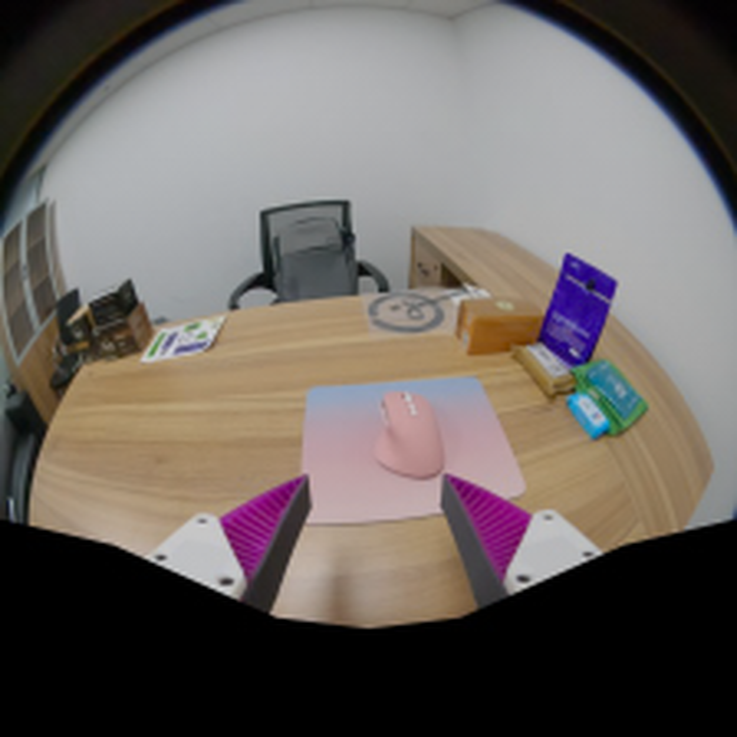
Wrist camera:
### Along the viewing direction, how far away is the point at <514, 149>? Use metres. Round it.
Somewhere near 0.94 m.

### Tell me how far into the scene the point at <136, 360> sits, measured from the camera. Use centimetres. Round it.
50 cm or so.

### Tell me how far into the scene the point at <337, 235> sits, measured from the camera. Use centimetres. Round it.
I'd say 112 cm.

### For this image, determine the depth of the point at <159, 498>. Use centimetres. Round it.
Maybe 26 cm.

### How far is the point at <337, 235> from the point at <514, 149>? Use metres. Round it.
Estimated: 1.00 m.

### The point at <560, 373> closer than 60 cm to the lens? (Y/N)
Y.

